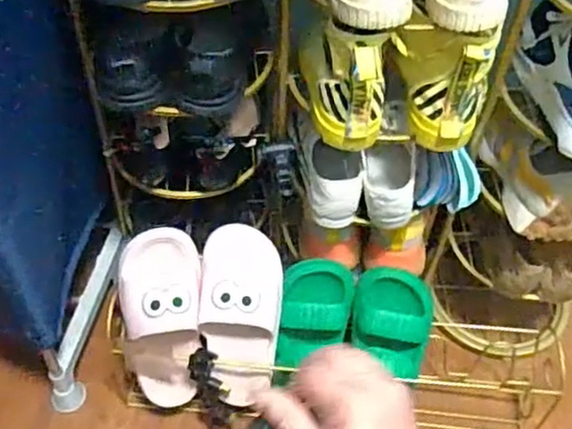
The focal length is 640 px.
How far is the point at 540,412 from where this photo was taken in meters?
0.970

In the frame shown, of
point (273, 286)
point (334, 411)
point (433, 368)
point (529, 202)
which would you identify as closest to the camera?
point (334, 411)

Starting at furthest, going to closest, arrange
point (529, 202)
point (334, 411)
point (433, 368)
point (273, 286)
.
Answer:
point (433, 368) > point (273, 286) > point (529, 202) > point (334, 411)

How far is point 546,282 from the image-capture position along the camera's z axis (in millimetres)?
916

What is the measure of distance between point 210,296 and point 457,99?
40.4cm

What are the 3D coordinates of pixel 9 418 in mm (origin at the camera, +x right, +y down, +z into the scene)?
(-410, 303, 968)

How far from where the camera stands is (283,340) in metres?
0.919

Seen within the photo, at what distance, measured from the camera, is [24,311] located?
0.819m

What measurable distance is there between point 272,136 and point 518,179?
1.130 feet

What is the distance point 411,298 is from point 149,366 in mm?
378

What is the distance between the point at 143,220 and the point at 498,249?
21.44 inches

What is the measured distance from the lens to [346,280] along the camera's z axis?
36.19 inches

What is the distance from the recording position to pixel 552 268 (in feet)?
3.005

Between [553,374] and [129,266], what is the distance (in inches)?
23.31

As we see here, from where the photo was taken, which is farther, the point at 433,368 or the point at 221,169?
the point at 433,368

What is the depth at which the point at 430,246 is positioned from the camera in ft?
3.680

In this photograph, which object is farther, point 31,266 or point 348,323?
point 348,323

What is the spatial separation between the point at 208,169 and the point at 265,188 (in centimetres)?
15.7

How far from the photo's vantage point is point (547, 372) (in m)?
0.899

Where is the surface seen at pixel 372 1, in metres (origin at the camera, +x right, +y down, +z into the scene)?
(0.080, -0.198, 0.588)

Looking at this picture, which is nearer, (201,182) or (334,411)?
(334,411)

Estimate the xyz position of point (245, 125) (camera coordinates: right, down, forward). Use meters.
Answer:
(-0.059, -0.128, 0.923)

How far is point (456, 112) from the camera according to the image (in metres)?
0.693
